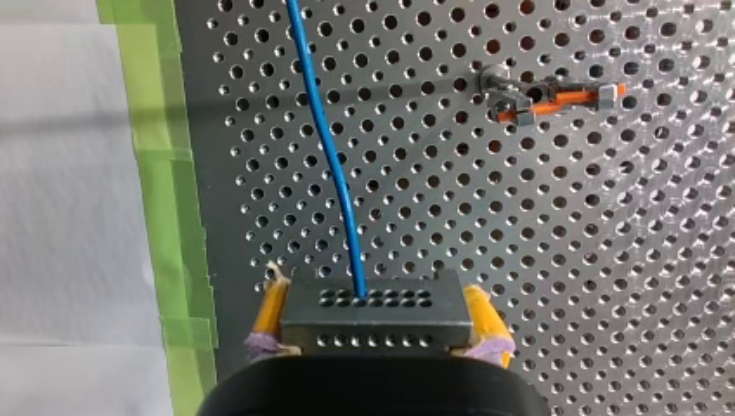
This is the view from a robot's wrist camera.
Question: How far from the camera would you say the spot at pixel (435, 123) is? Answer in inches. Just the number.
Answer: 13.1

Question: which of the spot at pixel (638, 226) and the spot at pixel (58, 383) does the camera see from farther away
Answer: spot at pixel (58, 383)

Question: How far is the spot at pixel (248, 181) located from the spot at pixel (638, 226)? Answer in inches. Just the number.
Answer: 10.2

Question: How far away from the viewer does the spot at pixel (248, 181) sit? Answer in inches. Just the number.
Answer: 14.0

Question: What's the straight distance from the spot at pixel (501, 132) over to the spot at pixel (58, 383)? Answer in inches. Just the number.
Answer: 15.9

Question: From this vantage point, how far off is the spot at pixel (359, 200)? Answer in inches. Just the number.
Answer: 14.0

